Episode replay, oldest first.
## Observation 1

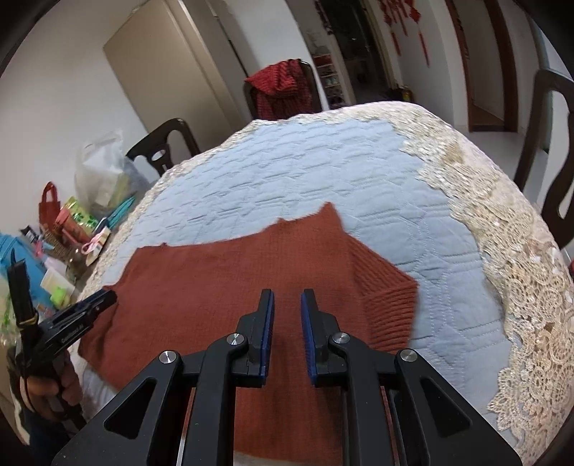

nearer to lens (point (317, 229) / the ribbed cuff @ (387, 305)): The ribbed cuff @ (387, 305).
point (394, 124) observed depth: 12.3 inches.
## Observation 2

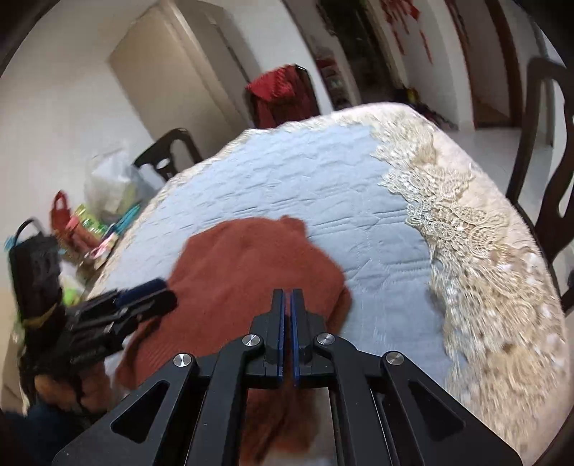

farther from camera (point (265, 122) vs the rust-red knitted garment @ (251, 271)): Point (265, 122).
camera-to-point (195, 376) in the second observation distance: 2.4 inches.
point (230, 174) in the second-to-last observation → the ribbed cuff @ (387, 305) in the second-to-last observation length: 13.9 inches.
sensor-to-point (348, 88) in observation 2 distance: 96.6 inches.
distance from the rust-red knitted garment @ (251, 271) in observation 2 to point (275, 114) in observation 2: 40.2 inches.
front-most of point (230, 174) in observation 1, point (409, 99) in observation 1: Point (230, 174) in observation 1.
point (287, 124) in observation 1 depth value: 18.8 inches.
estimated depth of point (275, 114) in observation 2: 37.8 inches.
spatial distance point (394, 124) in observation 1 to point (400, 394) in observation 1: 15.4 inches.
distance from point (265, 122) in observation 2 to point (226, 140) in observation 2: 10.5 inches.
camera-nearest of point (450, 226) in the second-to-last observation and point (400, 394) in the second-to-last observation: Point (400, 394) in the second-to-last observation.
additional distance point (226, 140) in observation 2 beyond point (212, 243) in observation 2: 35.6 inches.
